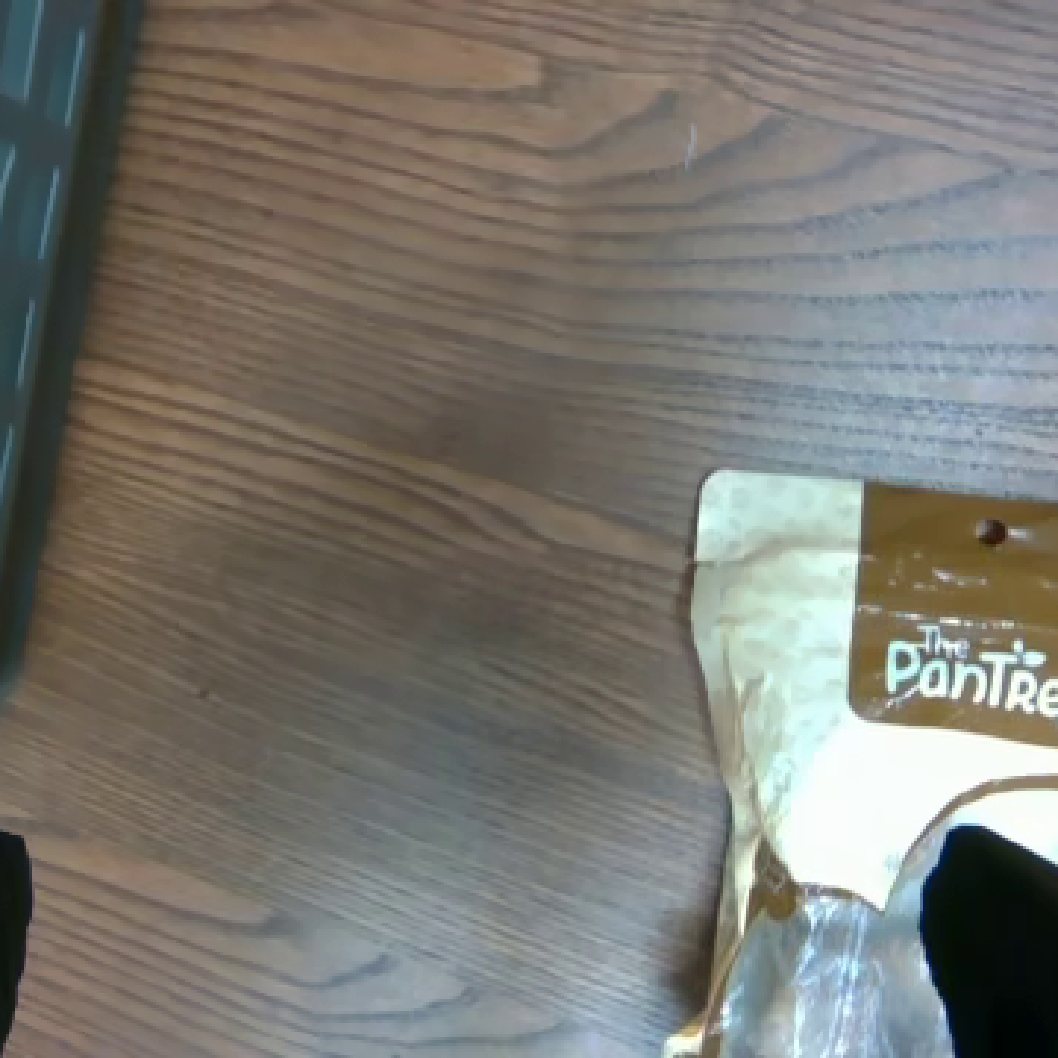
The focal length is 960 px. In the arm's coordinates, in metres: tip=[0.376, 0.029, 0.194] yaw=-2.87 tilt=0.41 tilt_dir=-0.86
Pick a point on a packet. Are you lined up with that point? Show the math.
Packet: at (1000, 662)
Spot straight below the gripper: (581, 589)
Gap right in the image ≈ 0.110 m
Gap up in the image ≈ -0.011 m
Image right, in the arm's axes = (cos(yaw), sin(yaw)) = (cos(-2.87), sin(-2.87)) = (-0.963, -0.268)
Image up, in the arm's axes = (-sin(yaw), cos(yaw)) = (0.268, -0.963)
Move = gap right * image right + gap up * image up = 0.110 * (-0.963, -0.268) + (-0.011) * (0.268, -0.963) = (-0.109, -0.019) m
Goal = tip + move = (0.376, 0.029) + (-0.109, -0.019) = (0.267, 0.010) m
Length of the move = sqrt((-0.109)^2 + (-0.019)^2) = 0.111 m
Lined up (within 0.02 m)? 0.111 >= 0.02, so no
